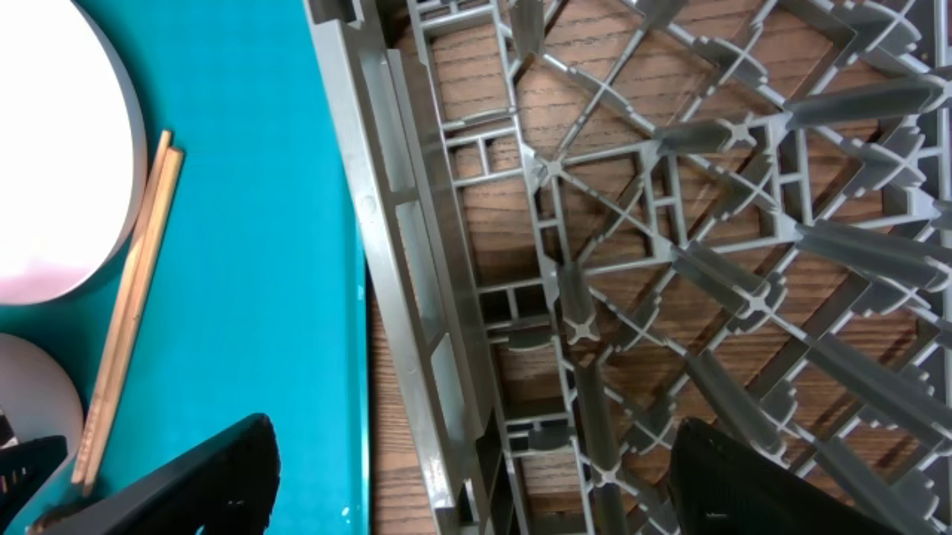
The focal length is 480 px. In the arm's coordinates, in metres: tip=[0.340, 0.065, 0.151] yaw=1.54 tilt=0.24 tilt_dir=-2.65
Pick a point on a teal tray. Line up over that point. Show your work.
Teal tray: at (253, 342)
Where the gripper would land: (510, 266)
Gap right in the image: about -0.148 m
Gap up in the image: about -0.050 m
Image right, in the arm's axes = (cos(yaw), sin(yaw)) = (cos(1.54), sin(1.54)) = (0.031, 1.000)
Image up, in the arm's axes = (-sin(yaw), cos(yaw)) = (-1.000, 0.031)
Move = gap right * image right + gap up * image up = -0.148 * (0.031, 1.000) + (-0.050) * (-1.000, 0.031) = (0.045, -0.150) m
Target = tip + move = (0.340, 0.065) + (0.045, -0.150) = (0.385, -0.085) m
Length of the move = sqrt(0.045^2 + (-0.150)^2) = 0.157 m
Already lined up (within 0.02 m)? 0.157 >= 0.02, so no
